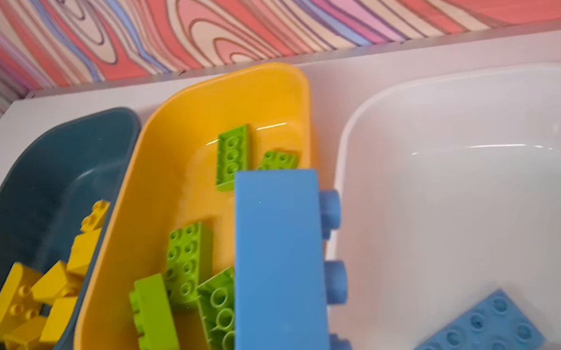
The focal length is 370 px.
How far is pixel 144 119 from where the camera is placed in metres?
0.482

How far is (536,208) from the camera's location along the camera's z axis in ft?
0.793

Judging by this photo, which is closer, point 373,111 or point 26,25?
point 373,111

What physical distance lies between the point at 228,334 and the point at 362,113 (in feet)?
0.555

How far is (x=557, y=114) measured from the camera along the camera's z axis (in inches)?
9.26

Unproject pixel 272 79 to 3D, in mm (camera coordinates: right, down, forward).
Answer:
(-7, -80, 334)

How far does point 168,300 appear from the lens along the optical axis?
27.3 cm

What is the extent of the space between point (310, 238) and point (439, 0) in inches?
14.32

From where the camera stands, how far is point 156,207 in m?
0.337

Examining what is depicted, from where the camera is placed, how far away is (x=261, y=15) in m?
0.434

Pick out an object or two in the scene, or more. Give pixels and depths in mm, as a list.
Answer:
- white tub [528, 211]: 243 mm
- light blue brick [280, 297]: 78 mm

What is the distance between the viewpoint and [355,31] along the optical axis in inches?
16.38

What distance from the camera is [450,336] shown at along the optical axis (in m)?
0.217

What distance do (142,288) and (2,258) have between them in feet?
0.655

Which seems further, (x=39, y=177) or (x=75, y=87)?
(x=75, y=87)

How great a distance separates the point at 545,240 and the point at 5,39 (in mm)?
752

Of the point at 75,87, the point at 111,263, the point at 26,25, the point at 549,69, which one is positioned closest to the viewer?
the point at 549,69

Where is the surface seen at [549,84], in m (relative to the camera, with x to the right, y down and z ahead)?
(0.167, -0.053, 0.226)
